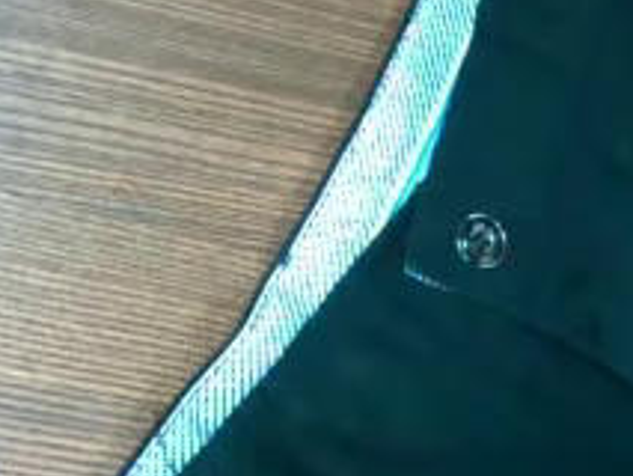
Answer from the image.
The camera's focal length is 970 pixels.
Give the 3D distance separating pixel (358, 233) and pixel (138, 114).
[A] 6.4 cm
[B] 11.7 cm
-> A
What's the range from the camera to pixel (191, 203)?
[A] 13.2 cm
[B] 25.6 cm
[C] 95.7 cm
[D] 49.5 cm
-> B
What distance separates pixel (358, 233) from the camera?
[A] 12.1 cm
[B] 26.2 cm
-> B
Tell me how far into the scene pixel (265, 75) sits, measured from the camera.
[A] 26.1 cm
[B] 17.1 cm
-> A
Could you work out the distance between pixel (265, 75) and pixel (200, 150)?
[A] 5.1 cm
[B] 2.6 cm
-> B
